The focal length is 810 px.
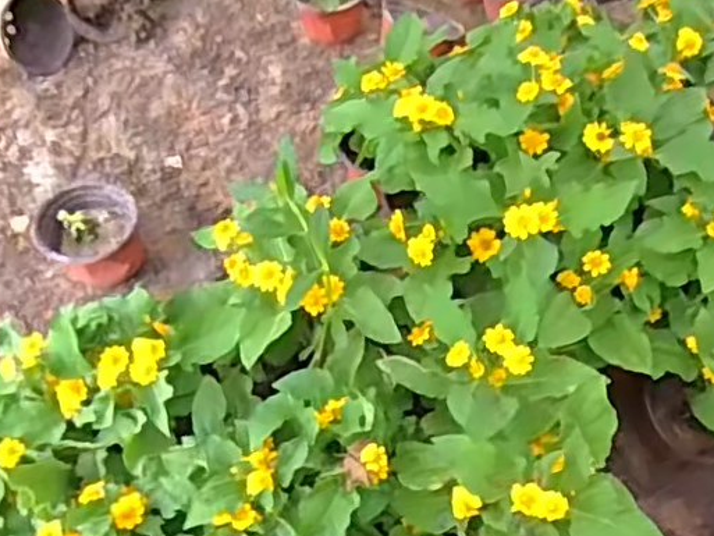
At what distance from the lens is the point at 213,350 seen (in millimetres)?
625

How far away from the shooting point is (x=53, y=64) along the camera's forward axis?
41.27 inches

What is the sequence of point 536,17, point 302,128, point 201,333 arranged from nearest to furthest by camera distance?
1. point 201,333
2. point 536,17
3. point 302,128

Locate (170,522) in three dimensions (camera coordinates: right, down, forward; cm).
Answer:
(-13.1, 18.1, 58.1)

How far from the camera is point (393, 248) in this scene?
661 mm

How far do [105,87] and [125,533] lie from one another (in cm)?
63.0

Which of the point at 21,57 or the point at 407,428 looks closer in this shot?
the point at 407,428

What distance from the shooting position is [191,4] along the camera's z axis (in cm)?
110.0

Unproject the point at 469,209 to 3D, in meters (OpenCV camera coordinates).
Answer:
(0.087, -0.045, 0.617)

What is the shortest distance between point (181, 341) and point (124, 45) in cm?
58.1

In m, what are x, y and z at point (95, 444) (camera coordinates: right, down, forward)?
(-0.196, 0.134, 0.625)

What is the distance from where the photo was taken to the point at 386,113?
68.9cm

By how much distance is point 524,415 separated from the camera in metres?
0.57

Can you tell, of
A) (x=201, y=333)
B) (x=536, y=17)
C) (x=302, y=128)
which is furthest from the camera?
(x=302, y=128)

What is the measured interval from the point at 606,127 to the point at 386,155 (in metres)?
0.18

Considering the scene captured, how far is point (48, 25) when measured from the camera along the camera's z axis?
42.22 inches

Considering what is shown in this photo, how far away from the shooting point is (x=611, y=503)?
1.601ft

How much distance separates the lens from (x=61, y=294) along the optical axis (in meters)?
0.86

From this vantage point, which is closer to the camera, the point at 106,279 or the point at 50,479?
the point at 50,479

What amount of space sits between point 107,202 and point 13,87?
0.30 m

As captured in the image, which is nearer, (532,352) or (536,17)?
(532,352)

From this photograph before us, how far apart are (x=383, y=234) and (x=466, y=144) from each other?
100mm

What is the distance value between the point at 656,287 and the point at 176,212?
1.733 ft
